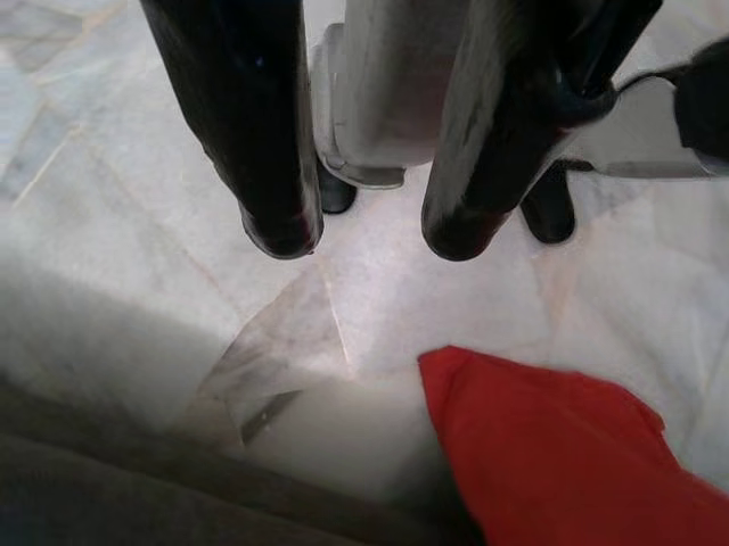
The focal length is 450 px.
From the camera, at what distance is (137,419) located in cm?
57.6

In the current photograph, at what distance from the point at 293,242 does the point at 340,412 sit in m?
0.55

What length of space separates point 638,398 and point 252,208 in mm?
733

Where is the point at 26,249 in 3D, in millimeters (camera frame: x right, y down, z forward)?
(-422, -28, 551)

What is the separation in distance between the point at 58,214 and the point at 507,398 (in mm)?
582

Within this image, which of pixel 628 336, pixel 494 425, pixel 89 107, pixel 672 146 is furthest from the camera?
pixel 628 336

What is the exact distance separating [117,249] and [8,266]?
130 mm

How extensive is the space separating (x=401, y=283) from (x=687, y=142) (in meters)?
0.36

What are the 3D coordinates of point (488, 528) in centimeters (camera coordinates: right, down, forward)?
(11.1, 23.6, 41.1)

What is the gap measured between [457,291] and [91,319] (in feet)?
1.56

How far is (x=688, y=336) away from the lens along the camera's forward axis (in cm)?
67.3

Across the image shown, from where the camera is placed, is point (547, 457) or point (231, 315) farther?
point (231, 315)

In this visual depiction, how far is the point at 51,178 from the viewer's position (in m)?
0.55

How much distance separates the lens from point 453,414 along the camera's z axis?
0.54 metres

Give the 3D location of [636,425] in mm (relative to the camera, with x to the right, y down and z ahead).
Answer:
(339, 195, 563)

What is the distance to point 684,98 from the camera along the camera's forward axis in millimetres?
298

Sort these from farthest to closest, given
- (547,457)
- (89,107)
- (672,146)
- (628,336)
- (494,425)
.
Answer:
(628,336), (89,107), (494,425), (547,457), (672,146)

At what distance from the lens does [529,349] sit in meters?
0.64

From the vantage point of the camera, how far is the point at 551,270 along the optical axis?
637 mm

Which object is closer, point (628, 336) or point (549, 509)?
point (549, 509)

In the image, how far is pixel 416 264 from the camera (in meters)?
0.61

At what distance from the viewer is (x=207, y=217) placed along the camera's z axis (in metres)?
0.57

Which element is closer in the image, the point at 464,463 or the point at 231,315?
the point at 464,463
